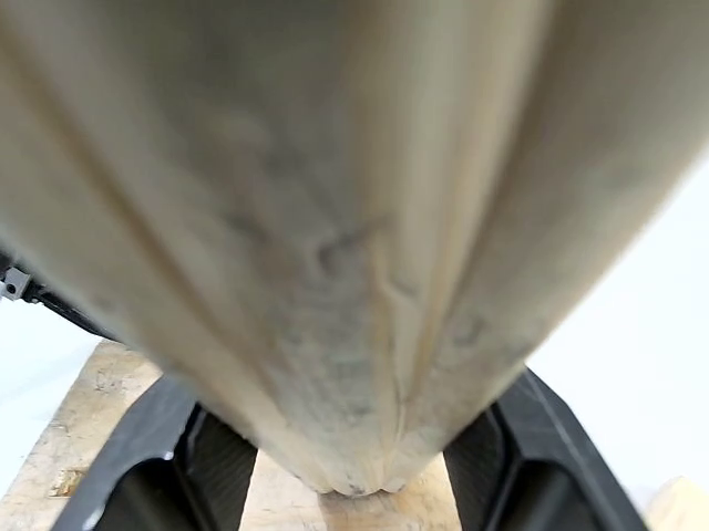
Please tell me the depth of point [104, 225] as seen from the camera. Tell me briefly.
Answer: Roughly 4.4 cm.
What depth does the camera see point [297, 495] at? Answer in a sentence.
Answer: It's roughly 10.6 cm from the lens.
Are the camera and point [60, 35] less than 2 cm apart?
Answer: no
Tell me the distance between the camera and point [435, 50]. Tell me briefly.
Answer: 3.3 cm from the camera.
What distance is point [688, 55] from the camera at? Tell me briefly.
Answer: 3.3 cm.
From this vantage point, how far off is point [372, 320]? Answer in a sentence.
Answer: It's roughly 5.2 cm from the lens.
At what distance from the camera does point [235, 506] appear? Answer in a sentence.
Answer: I'd estimate 7.1 cm.
